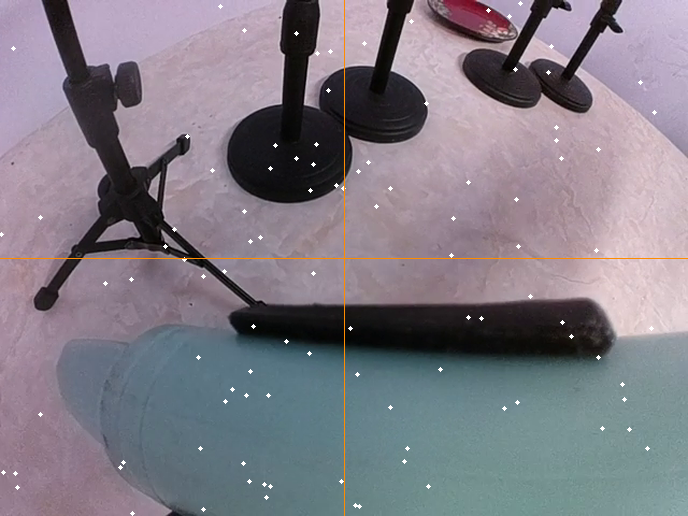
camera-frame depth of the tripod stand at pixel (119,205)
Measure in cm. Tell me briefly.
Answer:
I'd say 20 centimetres.
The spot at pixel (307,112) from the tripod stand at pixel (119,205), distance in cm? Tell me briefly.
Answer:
About 20 centimetres, straight-line.
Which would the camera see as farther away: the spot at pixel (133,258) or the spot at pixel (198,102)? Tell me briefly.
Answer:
I'd go with the spot at pixel (198,102).
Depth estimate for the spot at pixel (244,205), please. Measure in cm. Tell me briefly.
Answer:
It's roughly 30 centimetres from the lens.
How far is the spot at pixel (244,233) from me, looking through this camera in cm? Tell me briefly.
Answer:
About 28 centimetres.
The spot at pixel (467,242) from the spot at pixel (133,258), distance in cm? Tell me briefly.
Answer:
About 27 centimetres.
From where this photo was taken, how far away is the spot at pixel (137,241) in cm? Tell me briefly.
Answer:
It's roughly 24 centimetres from the lens.
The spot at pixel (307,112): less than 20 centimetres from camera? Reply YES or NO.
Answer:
NO
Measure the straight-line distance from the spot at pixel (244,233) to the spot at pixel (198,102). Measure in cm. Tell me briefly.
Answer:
About 17 centimetres.
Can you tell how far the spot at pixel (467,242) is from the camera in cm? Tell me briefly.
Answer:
31 centimetres or so.
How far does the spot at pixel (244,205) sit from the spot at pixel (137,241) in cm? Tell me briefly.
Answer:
The distance is about 9 centimetres.
